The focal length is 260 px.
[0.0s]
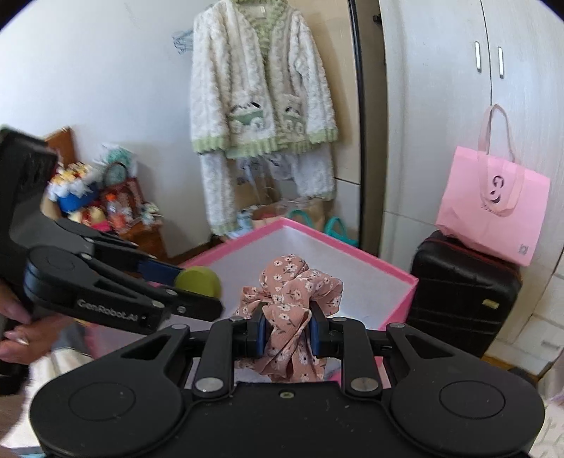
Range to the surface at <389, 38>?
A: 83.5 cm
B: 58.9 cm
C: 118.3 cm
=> B
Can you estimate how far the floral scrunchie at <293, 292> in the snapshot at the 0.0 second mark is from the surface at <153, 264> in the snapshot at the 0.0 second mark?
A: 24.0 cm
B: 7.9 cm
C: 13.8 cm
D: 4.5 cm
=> C
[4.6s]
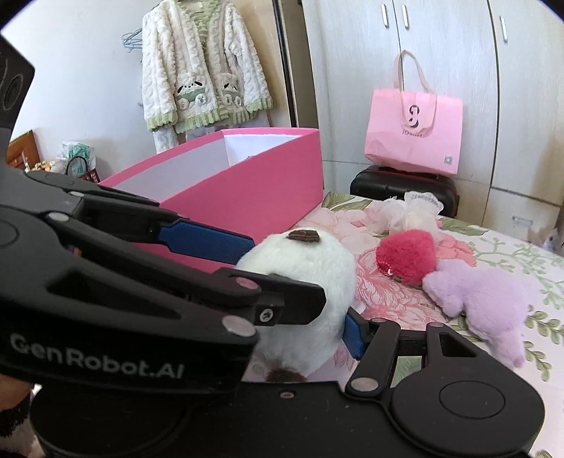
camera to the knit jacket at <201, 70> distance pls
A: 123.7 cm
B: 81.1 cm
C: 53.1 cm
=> B
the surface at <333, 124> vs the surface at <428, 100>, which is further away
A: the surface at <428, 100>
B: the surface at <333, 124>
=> B
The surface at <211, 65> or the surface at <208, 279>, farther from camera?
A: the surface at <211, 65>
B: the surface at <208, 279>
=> A
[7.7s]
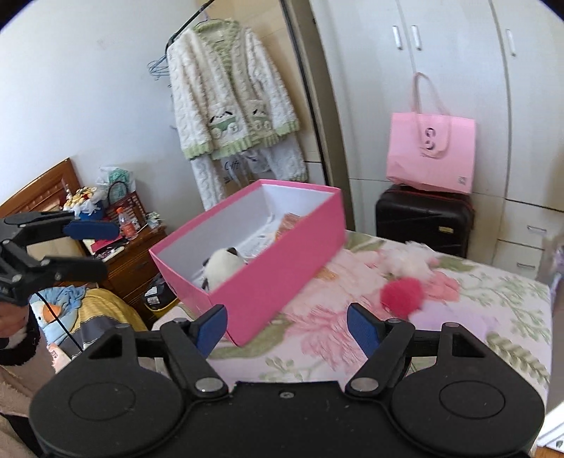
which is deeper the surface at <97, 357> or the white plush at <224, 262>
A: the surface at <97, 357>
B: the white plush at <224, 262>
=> B
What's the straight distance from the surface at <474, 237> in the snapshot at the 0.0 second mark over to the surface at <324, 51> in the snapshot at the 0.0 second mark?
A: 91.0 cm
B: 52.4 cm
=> A
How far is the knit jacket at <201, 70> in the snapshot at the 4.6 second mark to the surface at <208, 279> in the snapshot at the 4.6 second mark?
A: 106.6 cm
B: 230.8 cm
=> A
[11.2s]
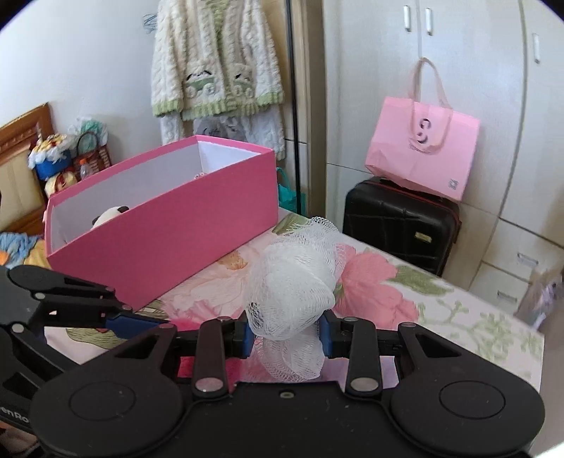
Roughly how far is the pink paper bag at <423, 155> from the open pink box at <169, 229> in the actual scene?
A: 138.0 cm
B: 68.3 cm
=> B
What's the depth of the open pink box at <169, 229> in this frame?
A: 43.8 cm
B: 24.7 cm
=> B
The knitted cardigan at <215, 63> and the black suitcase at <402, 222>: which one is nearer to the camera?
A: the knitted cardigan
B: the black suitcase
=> B
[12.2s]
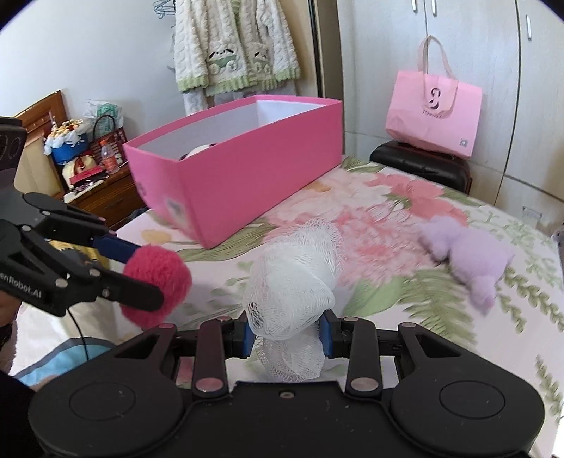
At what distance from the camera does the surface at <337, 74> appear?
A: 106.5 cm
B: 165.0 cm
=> A
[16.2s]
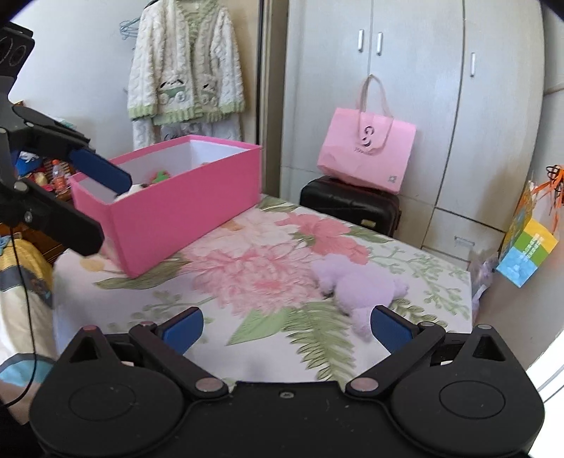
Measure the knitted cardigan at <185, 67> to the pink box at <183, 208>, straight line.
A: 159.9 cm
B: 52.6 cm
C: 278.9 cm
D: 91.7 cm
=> D
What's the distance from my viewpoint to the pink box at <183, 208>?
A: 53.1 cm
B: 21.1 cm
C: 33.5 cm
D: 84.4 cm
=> C
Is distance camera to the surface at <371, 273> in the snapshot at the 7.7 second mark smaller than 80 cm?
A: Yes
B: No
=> A
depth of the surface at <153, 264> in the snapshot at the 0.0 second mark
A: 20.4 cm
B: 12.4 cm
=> A
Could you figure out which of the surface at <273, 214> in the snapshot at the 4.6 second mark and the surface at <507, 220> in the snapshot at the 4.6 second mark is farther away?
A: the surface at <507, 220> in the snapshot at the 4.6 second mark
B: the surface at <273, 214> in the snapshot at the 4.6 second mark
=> A
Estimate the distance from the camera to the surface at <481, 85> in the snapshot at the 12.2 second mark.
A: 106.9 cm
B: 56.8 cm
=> B
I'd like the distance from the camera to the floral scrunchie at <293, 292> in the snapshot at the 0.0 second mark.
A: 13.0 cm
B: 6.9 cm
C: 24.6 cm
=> A
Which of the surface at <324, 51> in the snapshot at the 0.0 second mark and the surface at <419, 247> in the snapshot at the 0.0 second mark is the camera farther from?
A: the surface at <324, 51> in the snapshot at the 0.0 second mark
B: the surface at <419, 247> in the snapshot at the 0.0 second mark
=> A
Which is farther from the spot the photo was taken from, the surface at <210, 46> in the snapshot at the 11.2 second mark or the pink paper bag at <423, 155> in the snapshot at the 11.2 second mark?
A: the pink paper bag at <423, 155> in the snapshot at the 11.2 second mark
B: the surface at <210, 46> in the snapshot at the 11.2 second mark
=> B
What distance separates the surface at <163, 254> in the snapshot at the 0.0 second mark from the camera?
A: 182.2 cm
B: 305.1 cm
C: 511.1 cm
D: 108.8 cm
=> D
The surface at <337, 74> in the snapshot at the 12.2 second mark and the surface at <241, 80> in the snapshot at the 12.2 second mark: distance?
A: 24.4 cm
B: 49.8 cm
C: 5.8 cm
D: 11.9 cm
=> B
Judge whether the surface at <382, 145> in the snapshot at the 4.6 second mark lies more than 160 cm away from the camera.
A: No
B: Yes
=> A
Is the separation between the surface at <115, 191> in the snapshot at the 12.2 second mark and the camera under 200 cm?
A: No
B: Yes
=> B
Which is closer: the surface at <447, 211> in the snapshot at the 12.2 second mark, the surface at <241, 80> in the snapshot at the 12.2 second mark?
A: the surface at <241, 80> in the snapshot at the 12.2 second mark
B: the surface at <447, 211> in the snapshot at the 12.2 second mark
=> B
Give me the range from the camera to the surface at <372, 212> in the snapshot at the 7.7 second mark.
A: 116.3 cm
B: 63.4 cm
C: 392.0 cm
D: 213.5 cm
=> A
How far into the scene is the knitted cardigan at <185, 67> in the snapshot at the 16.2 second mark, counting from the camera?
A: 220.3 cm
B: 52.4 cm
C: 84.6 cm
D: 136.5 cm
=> C
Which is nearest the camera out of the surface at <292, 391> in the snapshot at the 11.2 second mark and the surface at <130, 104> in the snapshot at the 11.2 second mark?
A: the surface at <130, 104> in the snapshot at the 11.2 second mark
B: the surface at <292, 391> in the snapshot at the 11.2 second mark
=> B
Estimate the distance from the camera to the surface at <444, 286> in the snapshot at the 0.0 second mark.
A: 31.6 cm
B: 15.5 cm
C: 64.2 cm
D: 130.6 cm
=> C
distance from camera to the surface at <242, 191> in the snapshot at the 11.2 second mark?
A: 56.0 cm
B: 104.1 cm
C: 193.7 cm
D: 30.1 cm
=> D
